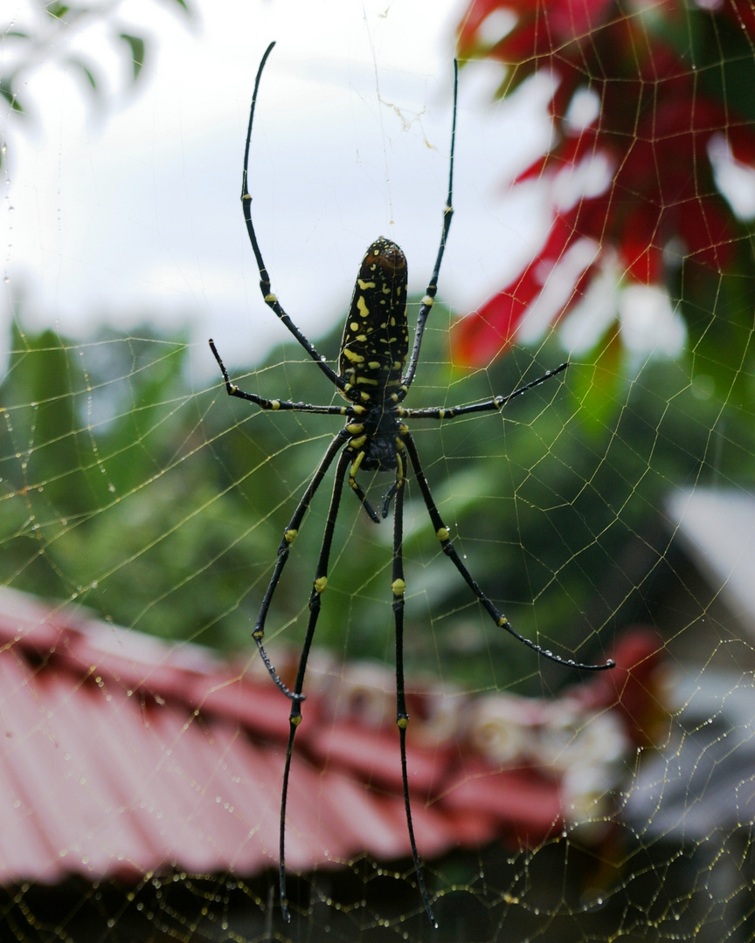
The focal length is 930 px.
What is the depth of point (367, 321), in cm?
16.1
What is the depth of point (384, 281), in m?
0.16
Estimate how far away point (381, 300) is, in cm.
15.8
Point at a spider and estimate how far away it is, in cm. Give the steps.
Location: (368, 451)
Edge pixels: (269, 49), (434, 920)
Apparent span = √((434 − 269)² + (920 − 49)²) = 886 px
Real span ≈ 16.5 cm
Depth = focal length × real span ÷ apparent span = 930 × 16.5 ÷ 886 = 17.3 cm
